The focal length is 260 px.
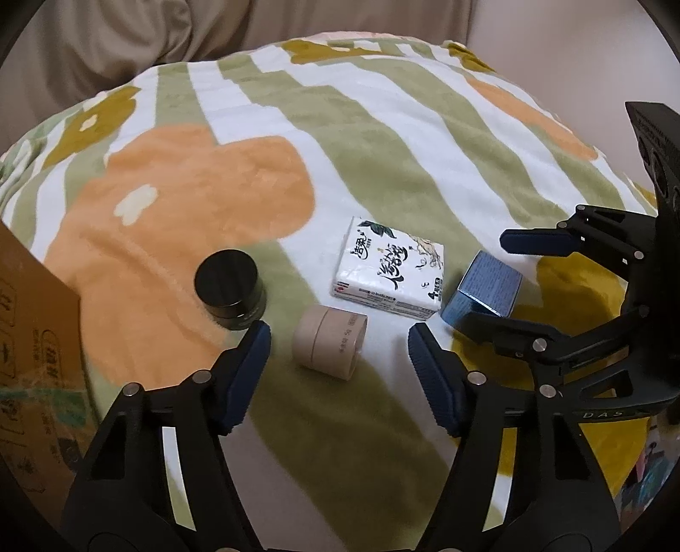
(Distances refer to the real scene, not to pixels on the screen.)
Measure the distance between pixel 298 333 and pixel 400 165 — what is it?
0.152m

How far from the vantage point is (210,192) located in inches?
6.48

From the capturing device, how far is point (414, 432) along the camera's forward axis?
0.106m

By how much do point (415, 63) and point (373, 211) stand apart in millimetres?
265

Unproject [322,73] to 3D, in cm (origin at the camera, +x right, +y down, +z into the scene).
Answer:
(-2.3, -24.3, 27.5)

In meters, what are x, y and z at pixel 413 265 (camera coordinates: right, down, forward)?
(0.040, 0.002, 0.138)

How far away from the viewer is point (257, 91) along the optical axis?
29.1 cm

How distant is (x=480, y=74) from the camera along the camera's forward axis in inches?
20.48

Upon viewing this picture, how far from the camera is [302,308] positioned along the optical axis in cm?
13.9

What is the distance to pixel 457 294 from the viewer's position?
12.2 centimetres

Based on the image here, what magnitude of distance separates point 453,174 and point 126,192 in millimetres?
283

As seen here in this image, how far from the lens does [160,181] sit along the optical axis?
0.548 feet

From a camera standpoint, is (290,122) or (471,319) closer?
(471,319)

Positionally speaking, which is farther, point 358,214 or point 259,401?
point 358,214

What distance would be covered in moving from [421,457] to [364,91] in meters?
0.308

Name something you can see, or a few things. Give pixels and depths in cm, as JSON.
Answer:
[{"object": "black jar", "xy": [230, 290], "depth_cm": 11.6}]

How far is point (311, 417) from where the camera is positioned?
0.108 metres

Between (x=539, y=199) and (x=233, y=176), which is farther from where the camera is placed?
(x=539, y=199)
